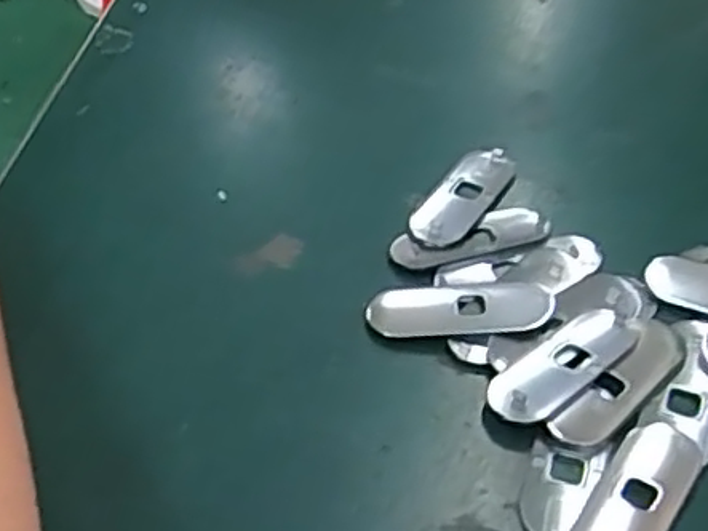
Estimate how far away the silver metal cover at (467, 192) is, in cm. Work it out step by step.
Endpoints: (505, 151), (420, 245)
Physical span ≈ 4.1 cm
Span in pixels = √((505 - 420)² + (245 - 151)²) = 127 px
Focal length ≈ 920 px
Depth = focal length × physical span / span in pixels = 920 × 4.1 / 127 = 29.7 cm
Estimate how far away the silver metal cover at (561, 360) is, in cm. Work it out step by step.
Endpoints: (499, 416), (628, 319)
Physical span ≈ 4.4 cm
Span in pixels = √((628 - 499)² + (416 - 319)²) = 161 px
Depth = focal length × physical span / span in pixels = 920 × 4.4 / 161 = 25.1 cm
